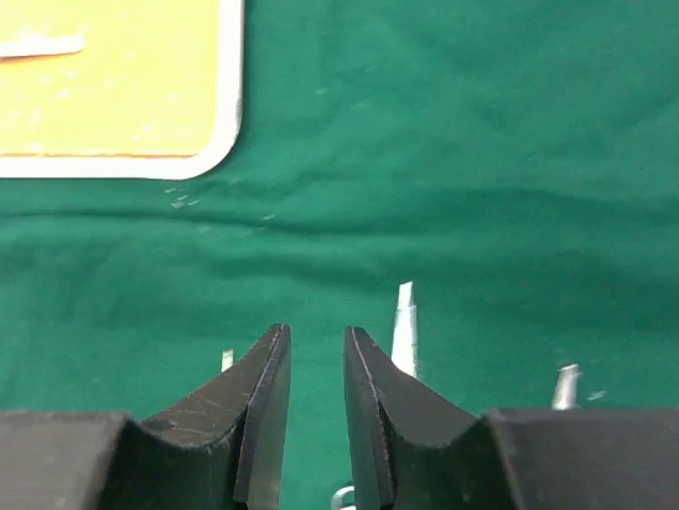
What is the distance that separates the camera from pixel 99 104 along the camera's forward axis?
32.3 cm

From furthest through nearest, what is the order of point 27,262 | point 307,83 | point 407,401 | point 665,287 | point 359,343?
point 27,262, point 307,83, point 665,287, point 359,343, point 407,401

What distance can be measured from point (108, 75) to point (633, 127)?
0.32m

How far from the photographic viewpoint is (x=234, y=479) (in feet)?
0.20

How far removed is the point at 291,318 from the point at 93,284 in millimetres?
144

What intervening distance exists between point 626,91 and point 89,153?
1.069 feet

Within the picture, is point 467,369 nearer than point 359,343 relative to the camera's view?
No

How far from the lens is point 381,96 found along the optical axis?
0.934 ft

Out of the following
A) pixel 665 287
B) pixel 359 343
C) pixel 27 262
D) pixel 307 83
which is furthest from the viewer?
pixel 27 262

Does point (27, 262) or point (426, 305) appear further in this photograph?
point (27, 262)

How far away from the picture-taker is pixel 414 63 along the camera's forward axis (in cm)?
28.0

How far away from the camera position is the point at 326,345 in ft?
0.99

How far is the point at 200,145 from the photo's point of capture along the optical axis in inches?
12.11

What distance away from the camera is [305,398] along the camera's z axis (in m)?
0.31

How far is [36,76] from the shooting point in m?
0.33

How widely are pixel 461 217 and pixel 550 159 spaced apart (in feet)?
0.18

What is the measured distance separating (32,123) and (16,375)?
188mm

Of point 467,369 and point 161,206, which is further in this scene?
point 161,206

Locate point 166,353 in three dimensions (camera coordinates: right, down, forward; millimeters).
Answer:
(-118, 67, 326)

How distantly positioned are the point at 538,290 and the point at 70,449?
10.67 inches

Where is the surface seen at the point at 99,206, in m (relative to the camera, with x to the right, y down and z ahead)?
(-0.165, -0.033, 0.328)

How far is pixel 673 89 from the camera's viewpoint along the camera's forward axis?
9.97 inches

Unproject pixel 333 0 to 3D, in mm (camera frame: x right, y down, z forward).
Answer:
(-3, -149, 287)
